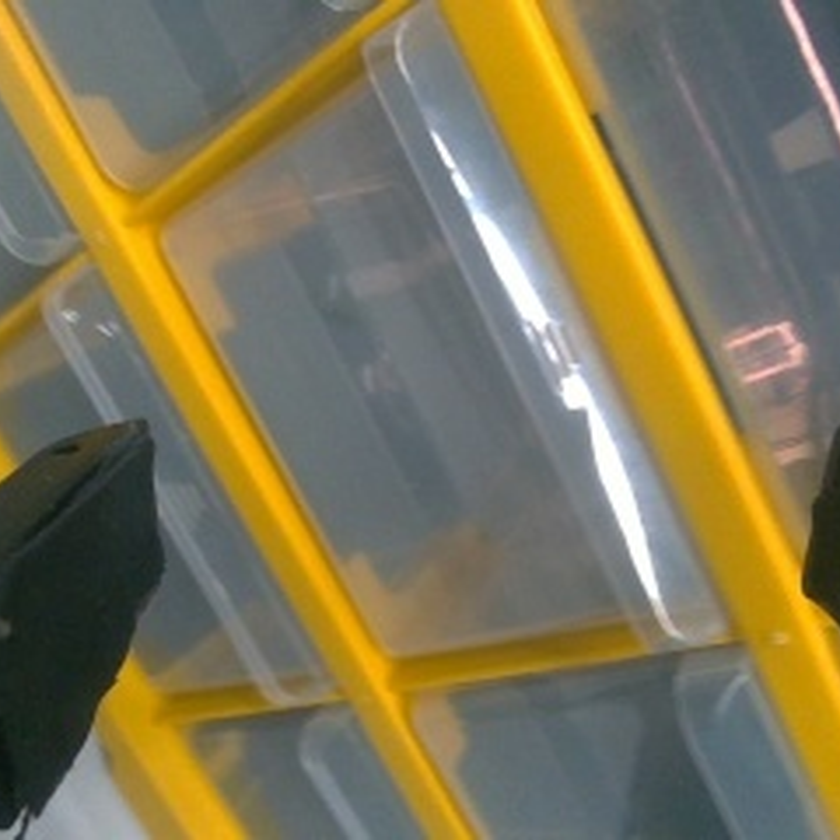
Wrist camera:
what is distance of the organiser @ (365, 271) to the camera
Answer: 14.4 centimeters
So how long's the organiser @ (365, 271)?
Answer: 10.9 centimeters
